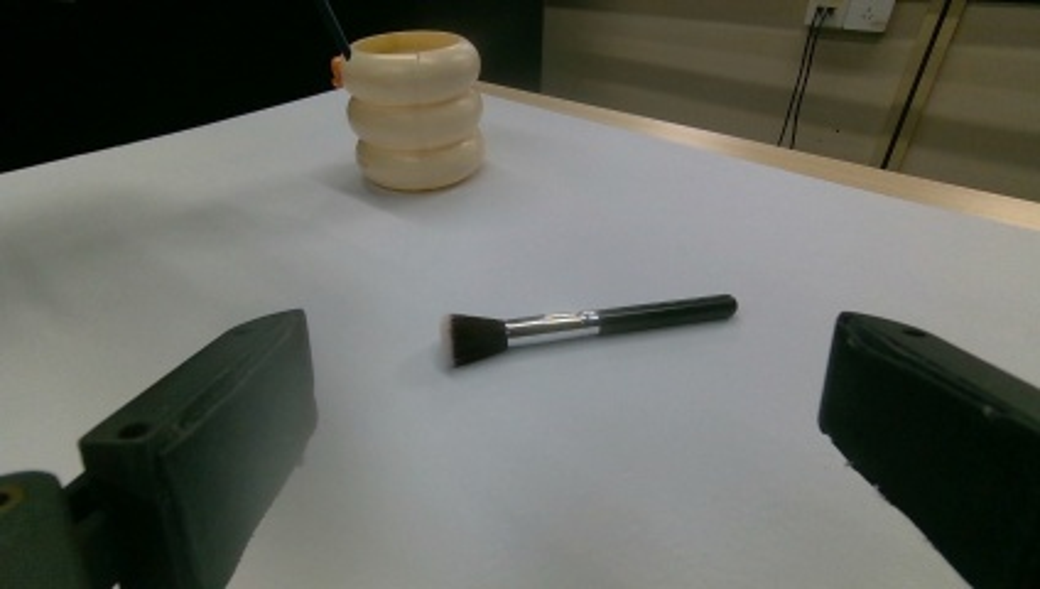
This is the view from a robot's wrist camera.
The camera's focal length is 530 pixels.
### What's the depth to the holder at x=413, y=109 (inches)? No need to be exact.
14 in

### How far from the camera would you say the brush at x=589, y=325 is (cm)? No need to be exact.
26 cm

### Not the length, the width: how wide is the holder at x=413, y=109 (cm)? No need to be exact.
10 cm

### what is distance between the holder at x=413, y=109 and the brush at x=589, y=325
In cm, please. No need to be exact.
21 cm

